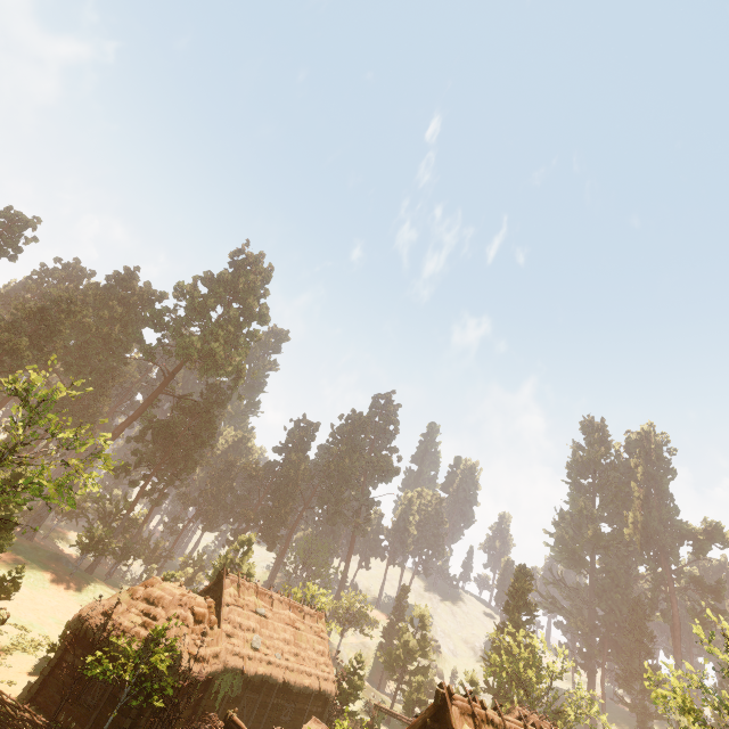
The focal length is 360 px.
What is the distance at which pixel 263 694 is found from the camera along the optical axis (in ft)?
85.3

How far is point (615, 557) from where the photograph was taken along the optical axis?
7806 centimetres

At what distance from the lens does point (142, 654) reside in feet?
60.4

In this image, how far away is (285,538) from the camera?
2904 inches

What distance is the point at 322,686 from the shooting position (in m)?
29.2

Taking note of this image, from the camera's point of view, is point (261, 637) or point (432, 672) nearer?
point (261, 637)

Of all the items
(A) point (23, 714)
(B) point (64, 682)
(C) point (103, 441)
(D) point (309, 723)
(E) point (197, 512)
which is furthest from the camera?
(E) point (197, 512)

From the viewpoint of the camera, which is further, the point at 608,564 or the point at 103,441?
the point at 608,564

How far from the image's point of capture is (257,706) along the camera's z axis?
25.5 m

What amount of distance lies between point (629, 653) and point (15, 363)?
10231 cm

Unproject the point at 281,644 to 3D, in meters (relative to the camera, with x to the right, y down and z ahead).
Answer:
(-6.50, 22.01, 28.69)

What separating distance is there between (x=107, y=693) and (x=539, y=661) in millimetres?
38416

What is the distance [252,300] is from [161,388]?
2027 cm

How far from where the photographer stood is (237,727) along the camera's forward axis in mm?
16172

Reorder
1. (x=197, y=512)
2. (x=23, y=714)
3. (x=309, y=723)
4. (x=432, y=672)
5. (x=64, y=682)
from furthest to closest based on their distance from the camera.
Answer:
(x=197, y=512) > (x=432, y=672) > (x=309, y=723) > (x=64, y=682) > (x=23, y=714)

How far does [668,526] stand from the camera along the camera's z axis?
73.4m

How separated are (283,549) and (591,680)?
59.1m

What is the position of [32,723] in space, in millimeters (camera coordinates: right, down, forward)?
(-14262, 15436, 15656)

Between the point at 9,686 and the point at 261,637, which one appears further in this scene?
the point at 261,637

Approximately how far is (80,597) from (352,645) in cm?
5202

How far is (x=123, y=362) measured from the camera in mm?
55969

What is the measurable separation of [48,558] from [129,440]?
16836mm

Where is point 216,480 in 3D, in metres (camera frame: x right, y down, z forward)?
(-27.19, 21.31, 67.19)
